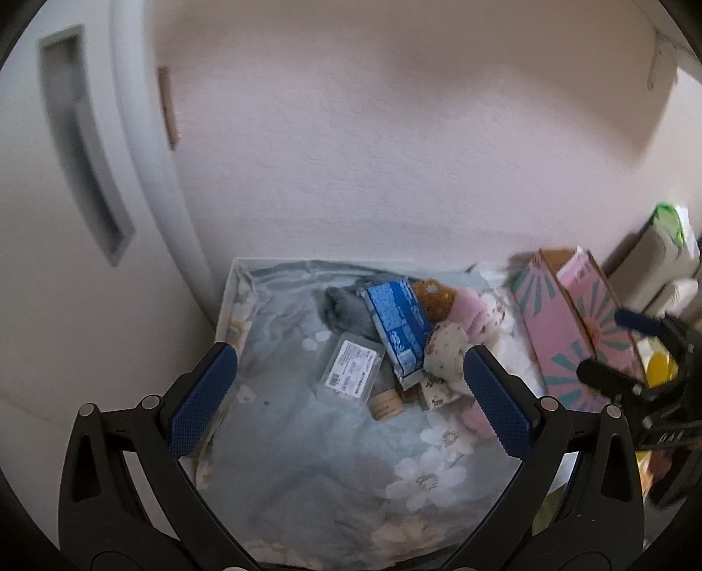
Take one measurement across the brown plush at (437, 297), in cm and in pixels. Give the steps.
Real size ~ 6.1 cm
Edge pixels: (427, 279), (447, 315)
Size in the image = sqrt((447 - 427)**2 + (315 - 279)**2) = 41 px
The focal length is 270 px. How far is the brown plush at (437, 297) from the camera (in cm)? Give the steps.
Distance = focal length * real size / size in the image = 270 * 6.1 / 41 = 40.2 cm
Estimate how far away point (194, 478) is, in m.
0.20
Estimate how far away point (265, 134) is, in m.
0.23
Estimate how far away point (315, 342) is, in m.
0.34
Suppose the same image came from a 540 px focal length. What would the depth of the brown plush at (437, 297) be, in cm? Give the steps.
Distance = focal length * real size / size in the image = 540 * 6.1 / 41 = 80.3 cm
